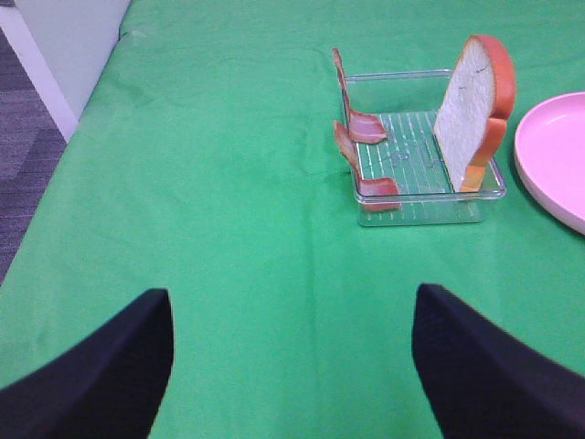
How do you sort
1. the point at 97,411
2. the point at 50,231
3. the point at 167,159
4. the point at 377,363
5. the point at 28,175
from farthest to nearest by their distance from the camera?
1. the point at 28,175
2. the point at 167,159
3. the point at 50,231
4. the point at 377,363
5. the point at 97,411

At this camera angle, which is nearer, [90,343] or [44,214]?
[90,343]

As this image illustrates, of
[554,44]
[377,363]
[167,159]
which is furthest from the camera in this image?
[554,44]

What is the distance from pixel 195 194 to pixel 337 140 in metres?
0.175

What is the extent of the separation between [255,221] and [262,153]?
0.099 m

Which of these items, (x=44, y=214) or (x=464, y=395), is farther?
(x=44, y=214)

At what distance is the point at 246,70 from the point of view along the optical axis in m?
0.627

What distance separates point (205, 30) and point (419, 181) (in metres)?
0.427

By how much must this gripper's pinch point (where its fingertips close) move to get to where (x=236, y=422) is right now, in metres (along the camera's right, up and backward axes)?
(-0.040, -0.132, -0.212)

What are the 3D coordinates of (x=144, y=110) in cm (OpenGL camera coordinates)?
(-18.7, 11.4, -57.9)

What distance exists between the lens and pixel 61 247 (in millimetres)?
444

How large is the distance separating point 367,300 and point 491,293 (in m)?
0.106

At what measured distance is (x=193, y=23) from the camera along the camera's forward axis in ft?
2.362

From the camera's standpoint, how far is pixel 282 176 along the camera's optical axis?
0.492 metres

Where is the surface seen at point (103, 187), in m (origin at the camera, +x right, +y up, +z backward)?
(-0.204, 0.014, -0.494)

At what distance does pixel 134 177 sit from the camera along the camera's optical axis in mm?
501

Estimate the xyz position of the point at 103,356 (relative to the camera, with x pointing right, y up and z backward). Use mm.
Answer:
(-34, -29, -83)

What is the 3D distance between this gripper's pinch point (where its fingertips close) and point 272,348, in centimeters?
26.2

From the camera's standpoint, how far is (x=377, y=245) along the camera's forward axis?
0.427 meters

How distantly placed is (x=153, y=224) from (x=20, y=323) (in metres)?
0.140

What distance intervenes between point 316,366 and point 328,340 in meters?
0.023

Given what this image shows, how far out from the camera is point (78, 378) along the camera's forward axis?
0.250ft

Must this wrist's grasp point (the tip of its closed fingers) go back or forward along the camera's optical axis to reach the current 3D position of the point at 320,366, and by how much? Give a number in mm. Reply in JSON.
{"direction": "forward", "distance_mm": 236}

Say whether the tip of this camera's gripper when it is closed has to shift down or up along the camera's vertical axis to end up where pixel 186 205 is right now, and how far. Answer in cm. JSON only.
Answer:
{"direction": "up", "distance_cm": 2.6}

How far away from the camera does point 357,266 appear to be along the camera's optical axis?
16.27 inches

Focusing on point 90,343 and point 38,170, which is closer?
point 90,343

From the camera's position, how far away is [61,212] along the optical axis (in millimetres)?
472
